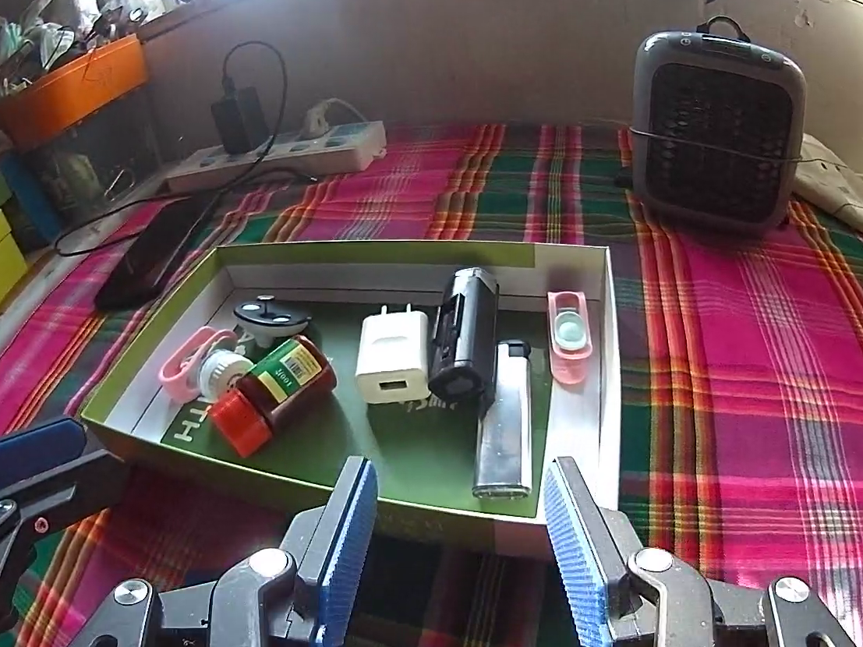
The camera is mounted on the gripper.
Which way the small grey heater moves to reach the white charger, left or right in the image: left.
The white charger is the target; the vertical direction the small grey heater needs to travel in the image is down.
